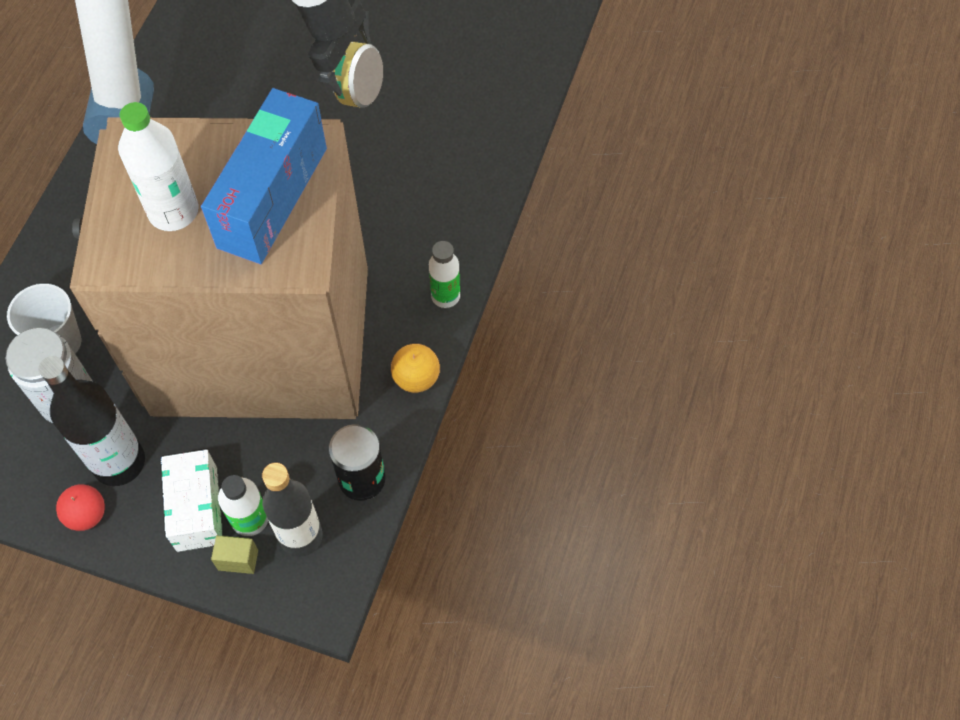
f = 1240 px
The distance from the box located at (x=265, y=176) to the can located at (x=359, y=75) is 0.31 m.
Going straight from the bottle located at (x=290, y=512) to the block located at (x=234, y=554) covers 0.14 m.
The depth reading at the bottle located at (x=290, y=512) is 1.55 m.
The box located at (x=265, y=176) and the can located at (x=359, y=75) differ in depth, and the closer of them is the box.
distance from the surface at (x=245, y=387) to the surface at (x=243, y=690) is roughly 0.81 m
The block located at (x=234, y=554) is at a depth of 1.64 m.
